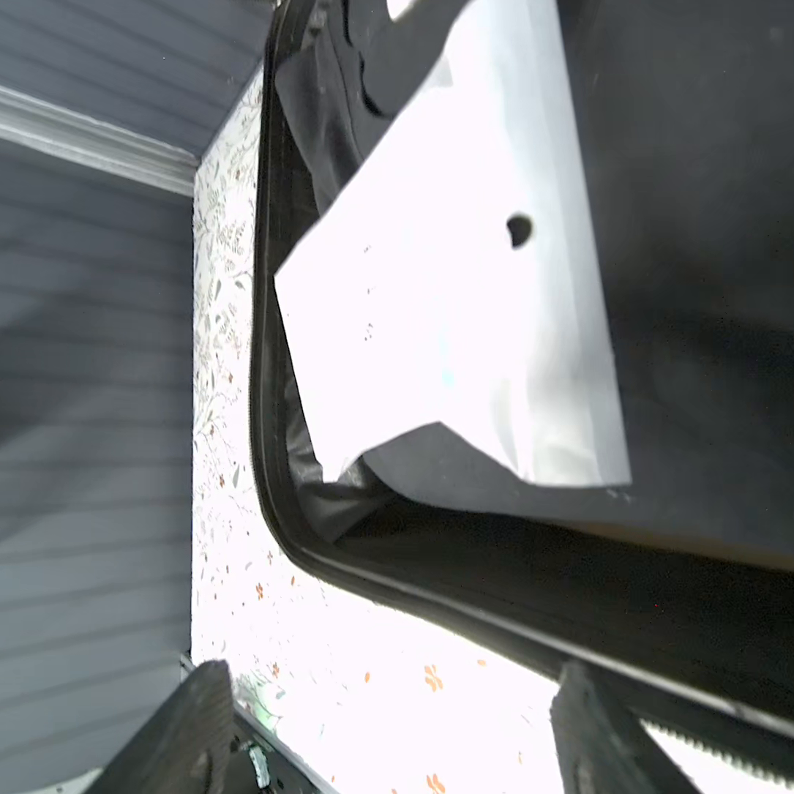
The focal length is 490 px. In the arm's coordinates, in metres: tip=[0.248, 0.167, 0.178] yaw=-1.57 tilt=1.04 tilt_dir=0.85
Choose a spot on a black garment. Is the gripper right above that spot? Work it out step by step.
Black garment: at (781, 234)
Spot straight below the gripper: (605, 616)
Error right in the image: about 0.054 m
Error up in the image: about 0.082 m
Image right, in the arm's axes = (cos(yaw), sin(yaw)) = (cos(-1.57), sin(-1.57)) = (0.001, -1.000)
Image up, in the arm's axes = (-sin(yaw), cos(yaw)) = (1.000, 0.001)
Move = error right * image right + error up * image up = 0.054 * (0.001, -1.000) + 0.082 * (1.000, 0.001) = (0.082, -0.054) m
New position = tip + move = (0.248, 0.167) + (0.082, -0.054) = (0.330, 0.113) m
Distance to move = sqrt(0.082^2 + (-0.054)^2) = 0.098 m
Lined up (within 0.02 m)? 0.098 >= 0.02, so no
